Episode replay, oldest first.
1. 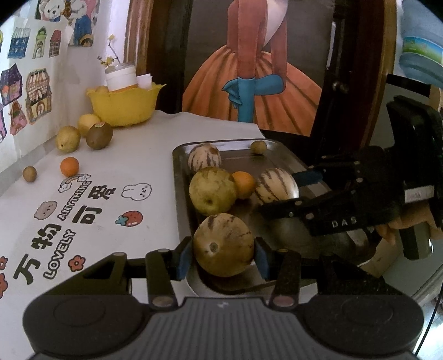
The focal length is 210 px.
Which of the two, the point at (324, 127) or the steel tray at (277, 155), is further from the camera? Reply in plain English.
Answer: The point at (324, 127) is further.
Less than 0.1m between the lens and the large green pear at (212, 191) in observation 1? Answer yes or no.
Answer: no
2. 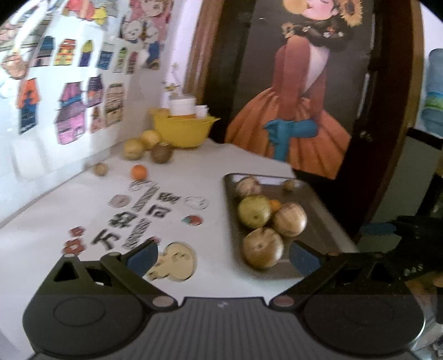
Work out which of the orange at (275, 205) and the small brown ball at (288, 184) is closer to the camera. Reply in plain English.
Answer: I'd say the orange.
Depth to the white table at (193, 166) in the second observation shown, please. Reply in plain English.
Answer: The white table at (193, 166) in the second observation shown sits about 0.501m away.
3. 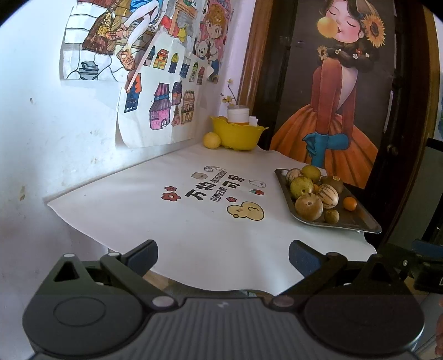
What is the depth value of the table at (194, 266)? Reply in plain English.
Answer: Around 0.203m.
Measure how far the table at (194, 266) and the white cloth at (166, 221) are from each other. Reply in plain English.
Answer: About 0.084m apart.
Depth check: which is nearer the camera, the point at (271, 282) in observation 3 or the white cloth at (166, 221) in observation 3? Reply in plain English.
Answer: The point at (271, 282) in observation 3, by the look of it.
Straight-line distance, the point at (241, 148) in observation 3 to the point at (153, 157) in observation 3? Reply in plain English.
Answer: Around 0.343m.
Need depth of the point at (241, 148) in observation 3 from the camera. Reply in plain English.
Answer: Roughly 0.723m from the viewpoint.
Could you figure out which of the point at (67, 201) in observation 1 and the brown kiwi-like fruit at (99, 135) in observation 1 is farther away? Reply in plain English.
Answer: The brown kiwi-like fruit at (99, 135) in observation 1, I'd say.
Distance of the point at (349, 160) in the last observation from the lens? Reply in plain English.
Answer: Close to 0.945m.
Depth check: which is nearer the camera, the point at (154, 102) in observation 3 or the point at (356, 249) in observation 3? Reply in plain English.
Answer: The point at (356, 249) in observation 3 sits closer.
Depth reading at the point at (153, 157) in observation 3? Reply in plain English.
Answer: Looks like 0.485m.
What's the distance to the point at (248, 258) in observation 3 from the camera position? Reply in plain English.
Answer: Approximately 0.230m.
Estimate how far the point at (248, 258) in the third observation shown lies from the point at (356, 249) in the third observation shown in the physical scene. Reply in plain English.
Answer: About 0.195m.
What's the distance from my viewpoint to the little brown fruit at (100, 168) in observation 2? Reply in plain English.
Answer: Looks like 0.354m.
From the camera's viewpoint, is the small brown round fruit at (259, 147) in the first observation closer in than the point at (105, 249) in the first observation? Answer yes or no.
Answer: no
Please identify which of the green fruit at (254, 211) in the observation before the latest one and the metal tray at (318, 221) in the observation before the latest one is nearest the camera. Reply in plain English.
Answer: Going with the green fruit.
